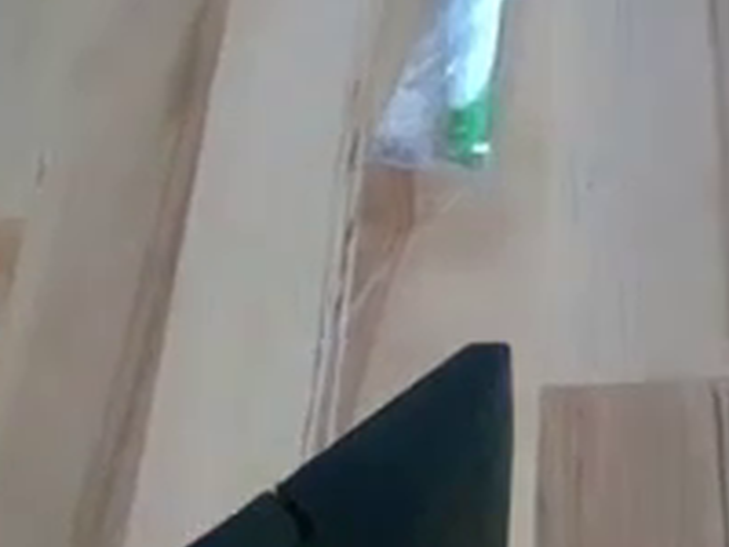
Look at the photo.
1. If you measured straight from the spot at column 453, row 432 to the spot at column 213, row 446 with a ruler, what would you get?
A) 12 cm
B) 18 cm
B
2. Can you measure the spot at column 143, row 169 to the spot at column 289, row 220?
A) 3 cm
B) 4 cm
B
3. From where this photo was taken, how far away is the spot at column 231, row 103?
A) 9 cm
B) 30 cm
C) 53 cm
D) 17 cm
B
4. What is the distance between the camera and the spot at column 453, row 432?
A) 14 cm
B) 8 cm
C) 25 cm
B
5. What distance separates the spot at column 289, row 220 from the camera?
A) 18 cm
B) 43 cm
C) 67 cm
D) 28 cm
D
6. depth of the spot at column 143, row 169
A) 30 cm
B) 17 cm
A
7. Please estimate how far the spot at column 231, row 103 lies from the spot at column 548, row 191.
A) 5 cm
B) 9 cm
B
